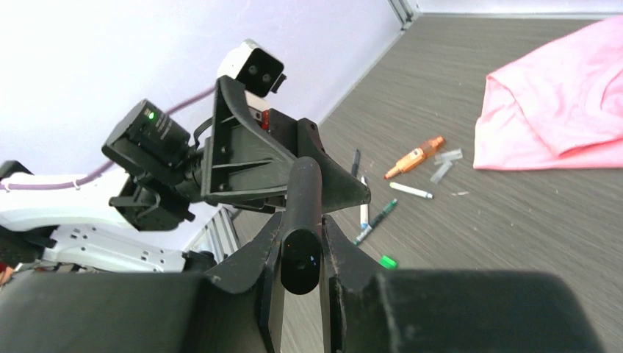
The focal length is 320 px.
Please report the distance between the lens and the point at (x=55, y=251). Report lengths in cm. 45.3 cm
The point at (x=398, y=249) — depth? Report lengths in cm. 47.6 cm
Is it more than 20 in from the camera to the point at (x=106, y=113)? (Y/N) Y
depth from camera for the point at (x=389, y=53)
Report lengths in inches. 30.7 in
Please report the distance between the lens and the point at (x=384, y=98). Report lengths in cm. 69.2 cm
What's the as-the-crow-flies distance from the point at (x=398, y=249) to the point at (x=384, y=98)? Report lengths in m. 0.356 m
